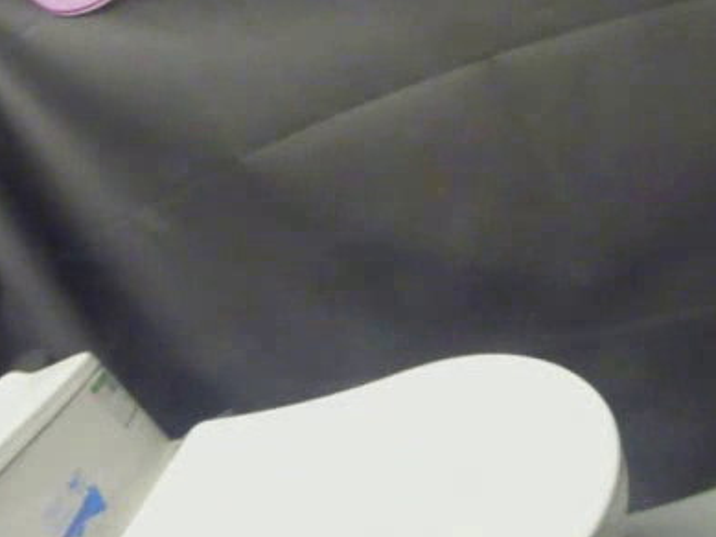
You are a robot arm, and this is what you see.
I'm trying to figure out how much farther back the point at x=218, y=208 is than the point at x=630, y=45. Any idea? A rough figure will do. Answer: About 6 inches.
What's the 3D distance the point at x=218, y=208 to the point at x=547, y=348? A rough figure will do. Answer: About 15 inches.
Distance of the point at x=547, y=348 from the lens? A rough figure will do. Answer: About 23 inches.
